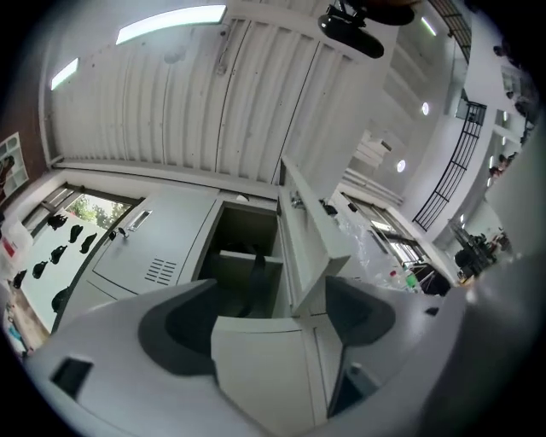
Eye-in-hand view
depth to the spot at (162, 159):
124.7 centimeters
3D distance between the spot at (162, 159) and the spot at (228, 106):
104.5 centimeters
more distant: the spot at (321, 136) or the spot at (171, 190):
The spot at (321, 136)
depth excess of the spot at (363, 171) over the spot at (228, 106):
275.7 centimeters
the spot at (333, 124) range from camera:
117.1 centimeters
